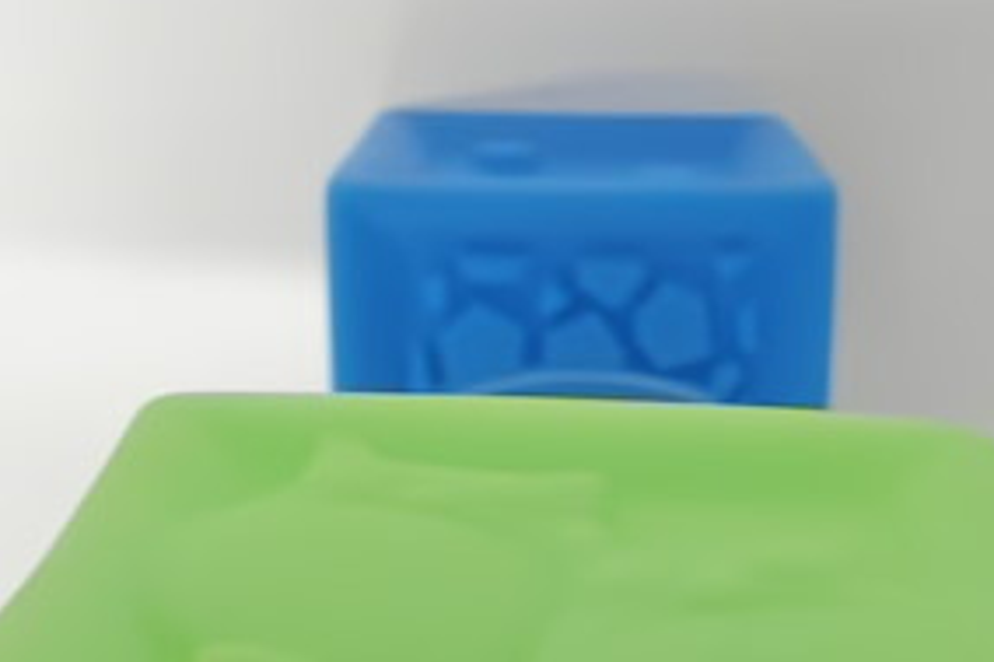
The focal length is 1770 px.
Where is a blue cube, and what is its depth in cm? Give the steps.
Position in the image: (561, 253)
Edges: (329, 251), (833, 260)
Size in pixels = √((833 − 329)² + (260 − 251)²) = 504 px
Actual size ≈ 5.2 cm
Depth = focal length × actual size / size in pixels = 1770 × 5.2 / 504 = 18.3 cm
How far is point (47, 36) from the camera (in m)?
0.230
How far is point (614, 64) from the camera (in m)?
0.230
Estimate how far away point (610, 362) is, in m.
0.188
